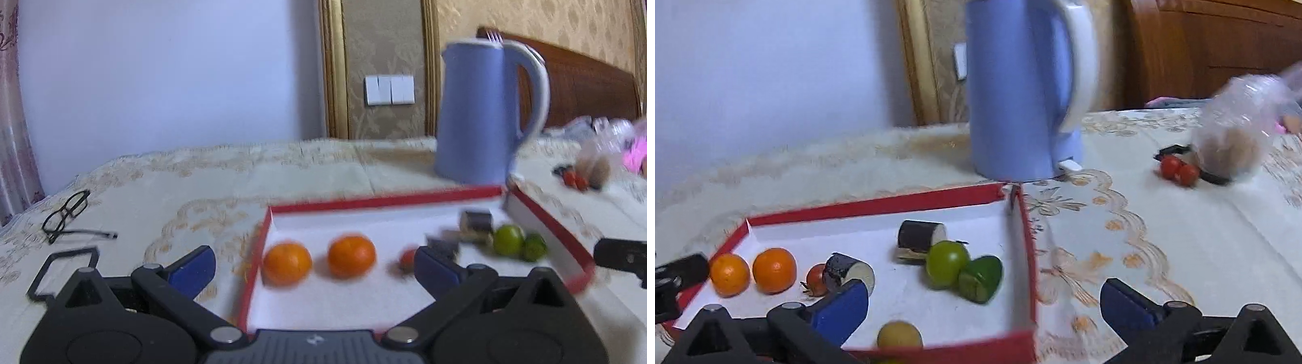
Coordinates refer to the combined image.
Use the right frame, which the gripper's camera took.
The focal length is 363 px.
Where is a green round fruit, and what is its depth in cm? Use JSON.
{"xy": [946, 261], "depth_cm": 27.2}
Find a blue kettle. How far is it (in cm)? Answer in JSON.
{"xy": [1026, 81], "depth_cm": 39.3}
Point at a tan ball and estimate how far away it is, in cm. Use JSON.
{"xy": [900, 336], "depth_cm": 21.0}
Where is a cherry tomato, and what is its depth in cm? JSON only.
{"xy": [815, 279], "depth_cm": 27.4}
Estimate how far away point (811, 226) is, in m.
0.370
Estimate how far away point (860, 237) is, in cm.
36.4
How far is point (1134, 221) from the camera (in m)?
0.330
